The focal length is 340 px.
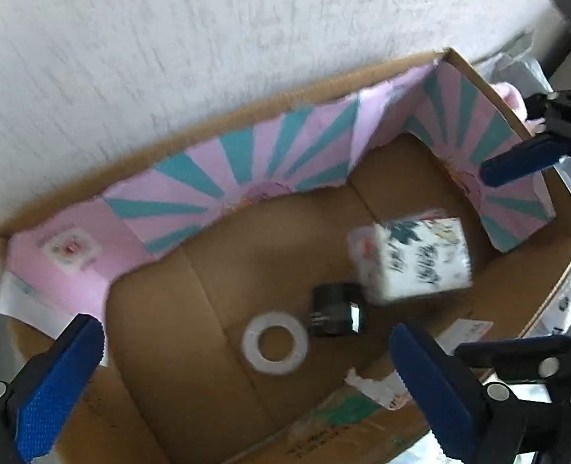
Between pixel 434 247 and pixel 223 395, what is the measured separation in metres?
0.163

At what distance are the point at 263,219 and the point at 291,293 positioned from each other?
5.7cm

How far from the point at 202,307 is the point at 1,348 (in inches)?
6.26

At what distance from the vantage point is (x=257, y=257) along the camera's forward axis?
23.4 centimetres

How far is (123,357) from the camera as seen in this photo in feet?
0.650

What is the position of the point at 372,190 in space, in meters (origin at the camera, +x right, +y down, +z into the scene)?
(0.071, -0.034, 0.268)

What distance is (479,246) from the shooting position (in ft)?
0.862

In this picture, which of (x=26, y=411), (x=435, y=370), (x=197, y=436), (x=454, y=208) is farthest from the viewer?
(x=454, y=208)

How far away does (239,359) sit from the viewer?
210mm

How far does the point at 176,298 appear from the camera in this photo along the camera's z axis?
217 millimetres

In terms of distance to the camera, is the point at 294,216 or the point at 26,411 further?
the point at 294,216

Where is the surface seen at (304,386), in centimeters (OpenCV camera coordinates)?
(1.5, 10.2, 21.0)

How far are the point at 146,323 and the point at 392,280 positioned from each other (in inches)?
6.29

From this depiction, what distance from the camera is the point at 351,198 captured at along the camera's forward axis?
0.869 feet

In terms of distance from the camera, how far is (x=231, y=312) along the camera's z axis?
219mm

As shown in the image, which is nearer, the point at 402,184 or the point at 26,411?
the point at 26,411

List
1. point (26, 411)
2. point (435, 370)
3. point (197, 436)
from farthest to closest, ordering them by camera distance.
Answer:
1. point (197, 436)
2. point (435, 370)
3. point (26, 411)

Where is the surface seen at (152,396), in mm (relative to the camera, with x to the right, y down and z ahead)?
(-86, 110, 194)

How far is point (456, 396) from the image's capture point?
68 millimetres

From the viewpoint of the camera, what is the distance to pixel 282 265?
0.769 ft

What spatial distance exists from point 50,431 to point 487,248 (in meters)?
0.316

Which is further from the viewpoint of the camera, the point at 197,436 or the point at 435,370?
the point at 197,436

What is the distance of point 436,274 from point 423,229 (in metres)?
0.028
